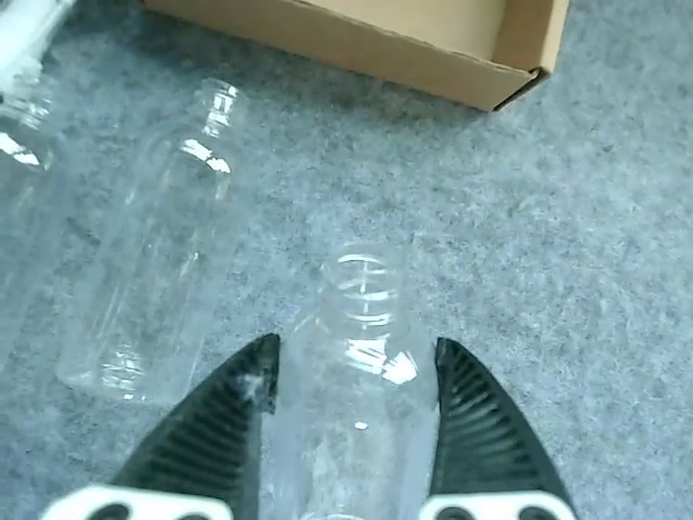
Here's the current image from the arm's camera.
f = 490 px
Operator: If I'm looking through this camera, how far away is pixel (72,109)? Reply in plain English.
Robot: 18.6cm.
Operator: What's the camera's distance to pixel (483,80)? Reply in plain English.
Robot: Depth: 18.6cm.
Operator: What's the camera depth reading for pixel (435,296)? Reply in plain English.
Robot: Close to 20.8cm.
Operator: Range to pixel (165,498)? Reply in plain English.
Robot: About 7.2cm.
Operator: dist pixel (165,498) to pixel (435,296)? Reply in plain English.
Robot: ~15.0cm
